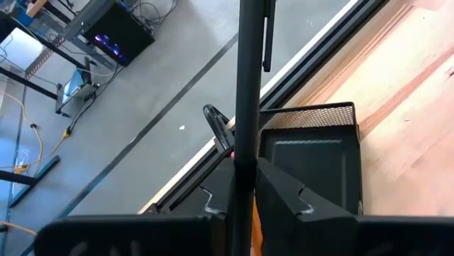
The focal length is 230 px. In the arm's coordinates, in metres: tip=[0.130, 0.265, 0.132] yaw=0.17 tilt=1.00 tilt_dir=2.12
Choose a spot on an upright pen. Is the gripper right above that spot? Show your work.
Upright pen: at (250, 85)
Going straight down, the gripper lands at: (249, 170)
Offset right in the image ≈ 0.016 m
Offset up in the image ≈ 0.022 m
Image right, in the arm's axes = (cos(yaw), sin(yaw)) = (cos(0.17), sin(0.17)) = (0.986, 0.169)
Image up, in the arm's axes = (-sin(yaw), cos(yaw)) = (-0.169, 0.986)
Move = offset right * image right + offset up * image up = 0.016 * (0.986, 0.169) + 0.022 * (-0.169, 0.986) = (0.012, 0.024) m
Goal = tip + move = (0.130, 0.265) + (0.012, 0.024) = (0.142, 0.289) m
Length of the move = sqrt(0.012^2 + 0.024^2) = 0.027 m
Lined up (within 0.02 m)? 0.027 >= 0.02, so no
